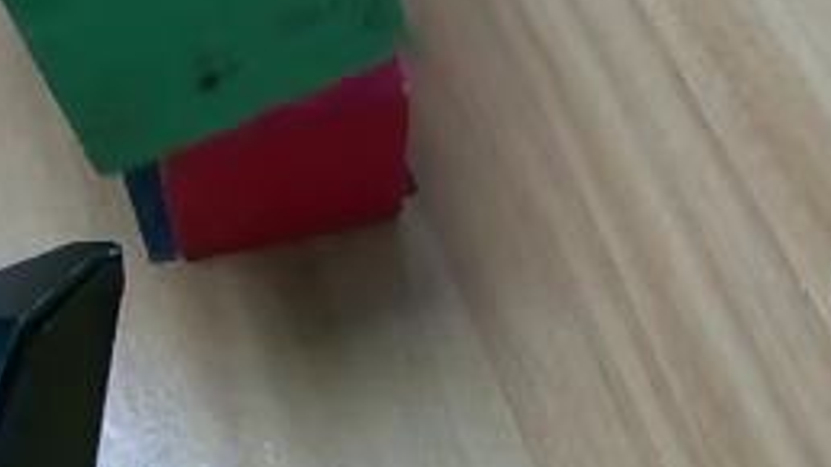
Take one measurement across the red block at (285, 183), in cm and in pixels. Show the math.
Real span: about 4.3 cm
Edges: (172, 233), (408, 130)
Span in pixels = sqrt((408 - 172)^2 + (233 - 130)^2) = 257 px
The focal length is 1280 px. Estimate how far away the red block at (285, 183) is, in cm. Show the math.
Depth = focal length * real span / span in pixels = 1280 * 4.3 / 257 = 21.4 cm
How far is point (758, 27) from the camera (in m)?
0.247
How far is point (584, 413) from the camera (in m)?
0.207
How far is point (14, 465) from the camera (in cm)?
9.4
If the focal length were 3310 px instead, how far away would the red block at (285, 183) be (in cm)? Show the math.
Depth = focal length * real span / span in pixels = 3310 * 4.3 / 257 = 55.4 cm
